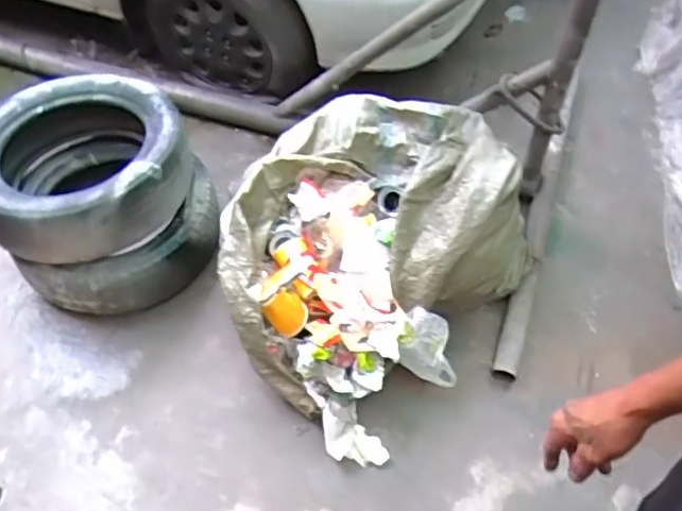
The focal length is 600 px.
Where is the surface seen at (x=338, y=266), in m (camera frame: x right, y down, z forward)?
(-0.007, 0.025, 1.419)

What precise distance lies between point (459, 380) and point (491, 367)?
0.09m

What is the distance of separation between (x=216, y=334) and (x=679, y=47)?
1931 mm

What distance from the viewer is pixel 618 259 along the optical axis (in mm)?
1655

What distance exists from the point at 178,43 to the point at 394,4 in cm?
75.6

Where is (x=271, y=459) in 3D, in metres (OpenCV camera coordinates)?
(-0.155, 0.454, 1.334)

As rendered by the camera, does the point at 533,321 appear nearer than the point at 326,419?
No

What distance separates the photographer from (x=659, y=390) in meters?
0.56

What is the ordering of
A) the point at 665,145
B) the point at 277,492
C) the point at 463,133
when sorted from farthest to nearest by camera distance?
the point at 665,145 > the point at 463,133 > the point at 277,492

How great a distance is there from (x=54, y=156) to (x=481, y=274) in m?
1.21

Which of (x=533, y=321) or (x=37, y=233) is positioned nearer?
(x=37, y=233)

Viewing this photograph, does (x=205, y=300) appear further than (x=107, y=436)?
Yes

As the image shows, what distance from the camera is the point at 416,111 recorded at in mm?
1468

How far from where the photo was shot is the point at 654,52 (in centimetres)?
221.9

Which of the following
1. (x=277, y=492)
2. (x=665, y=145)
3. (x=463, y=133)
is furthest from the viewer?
(x=665, y=145)

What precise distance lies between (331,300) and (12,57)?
1.69 meters

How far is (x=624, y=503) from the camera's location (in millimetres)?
1280

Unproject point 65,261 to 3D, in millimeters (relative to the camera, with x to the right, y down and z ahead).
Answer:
(-656, 15, 1402)

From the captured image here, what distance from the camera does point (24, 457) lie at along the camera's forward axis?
4.334ft

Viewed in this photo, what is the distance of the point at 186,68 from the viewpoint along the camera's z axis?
81.88 inches

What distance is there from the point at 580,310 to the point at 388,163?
2.069 ft

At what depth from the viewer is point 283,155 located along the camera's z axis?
144.4cm

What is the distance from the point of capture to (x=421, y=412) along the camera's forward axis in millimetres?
1394
